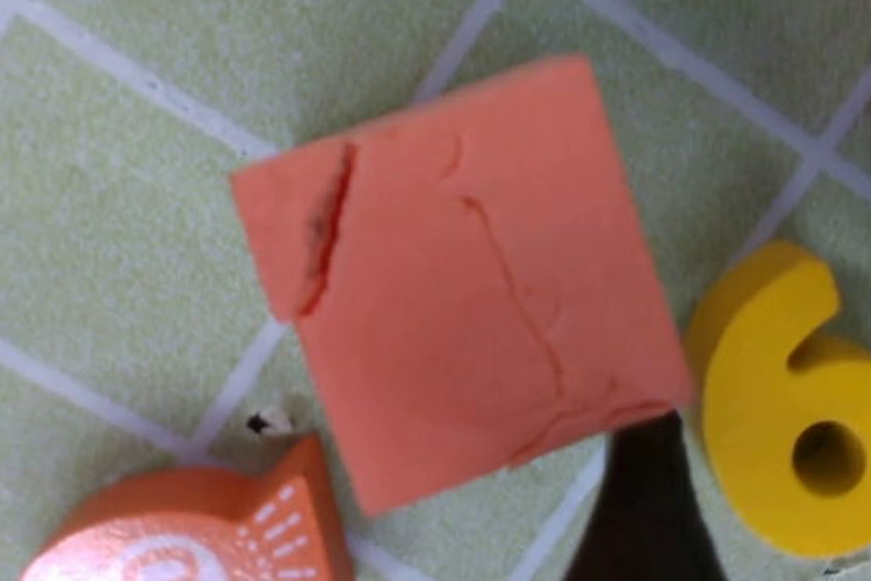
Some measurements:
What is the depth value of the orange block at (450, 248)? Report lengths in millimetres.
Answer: Depth: 90 millimetres.
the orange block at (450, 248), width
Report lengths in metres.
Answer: Maybe 0.034 metres.
